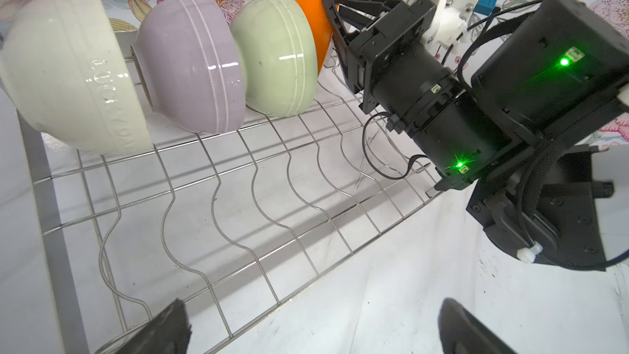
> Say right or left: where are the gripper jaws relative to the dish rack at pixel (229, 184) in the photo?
Right
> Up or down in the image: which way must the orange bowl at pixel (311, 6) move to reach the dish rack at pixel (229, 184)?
Down
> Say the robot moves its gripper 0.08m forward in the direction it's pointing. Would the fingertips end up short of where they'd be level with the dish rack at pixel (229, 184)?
Yes
